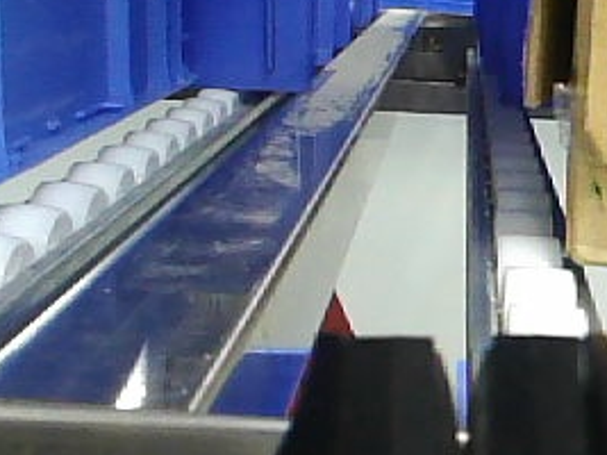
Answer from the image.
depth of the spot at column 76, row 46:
483 mm
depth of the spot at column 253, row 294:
340 mm
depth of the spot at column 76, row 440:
206 mm
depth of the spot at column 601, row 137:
338 mm
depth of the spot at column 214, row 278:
348 mm
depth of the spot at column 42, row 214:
419 mm
